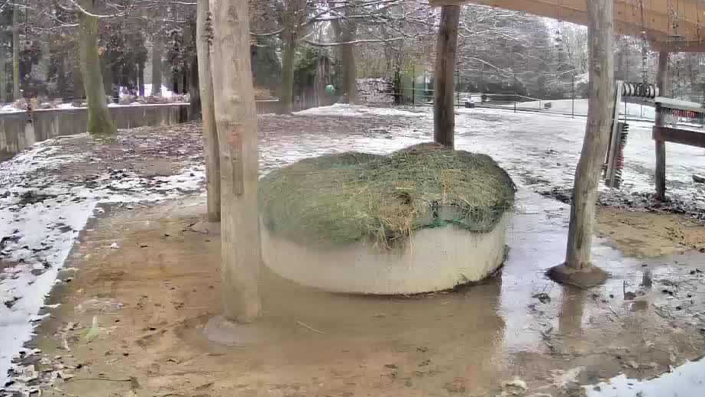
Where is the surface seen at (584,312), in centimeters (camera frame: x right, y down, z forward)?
(183, 90, 540)

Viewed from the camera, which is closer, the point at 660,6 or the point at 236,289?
the point at 236,289

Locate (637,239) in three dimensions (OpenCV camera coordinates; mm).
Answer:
(3242, 460, 7790)

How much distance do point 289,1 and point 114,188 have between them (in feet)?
30.7

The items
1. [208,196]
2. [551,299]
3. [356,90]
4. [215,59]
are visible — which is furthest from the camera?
[356,90]

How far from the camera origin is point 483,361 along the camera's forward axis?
440cm

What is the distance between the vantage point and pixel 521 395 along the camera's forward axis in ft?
12.9

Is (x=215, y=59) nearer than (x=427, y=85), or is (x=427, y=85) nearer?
(x=215, y=59)

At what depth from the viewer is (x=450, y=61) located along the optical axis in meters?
9.86

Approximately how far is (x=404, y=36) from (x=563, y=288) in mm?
18258

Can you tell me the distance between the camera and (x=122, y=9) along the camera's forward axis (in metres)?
12.6

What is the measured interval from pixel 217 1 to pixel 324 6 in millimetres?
18744

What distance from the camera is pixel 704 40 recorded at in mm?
11825

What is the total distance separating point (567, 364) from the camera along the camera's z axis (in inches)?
173

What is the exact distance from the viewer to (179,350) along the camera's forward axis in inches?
175

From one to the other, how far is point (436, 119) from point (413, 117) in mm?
13236

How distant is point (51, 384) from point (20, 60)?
2713 cm

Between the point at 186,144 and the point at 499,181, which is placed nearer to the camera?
the point at 499,181

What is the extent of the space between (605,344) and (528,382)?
0.95 meters

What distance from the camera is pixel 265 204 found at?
6092 millimetres

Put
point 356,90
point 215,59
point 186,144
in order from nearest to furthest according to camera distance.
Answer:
1. point 215,59
2. point 186,144
3. point 356,90

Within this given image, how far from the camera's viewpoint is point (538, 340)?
480 centimetres

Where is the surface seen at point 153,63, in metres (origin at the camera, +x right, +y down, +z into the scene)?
(-8.14, -5.54, 27.27)
